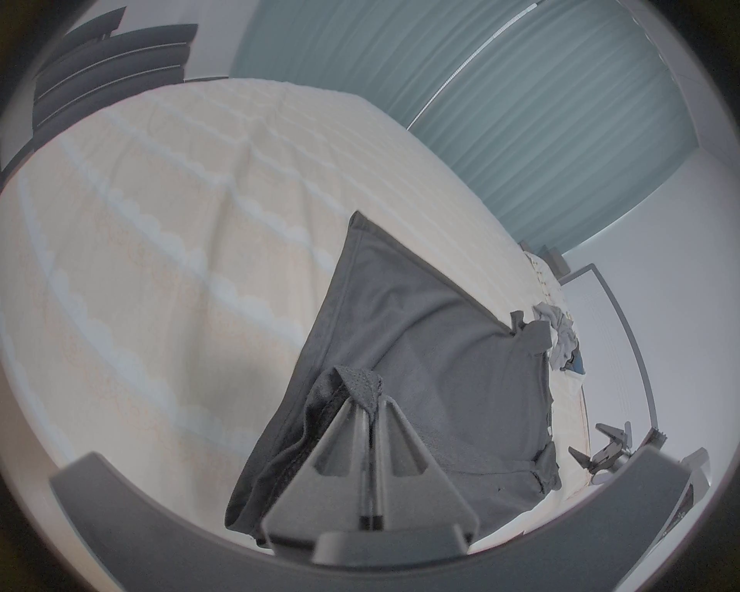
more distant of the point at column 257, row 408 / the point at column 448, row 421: the point at column 448, row 421
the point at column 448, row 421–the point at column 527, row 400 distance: 26.8cm
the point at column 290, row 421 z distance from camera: 10.4cm
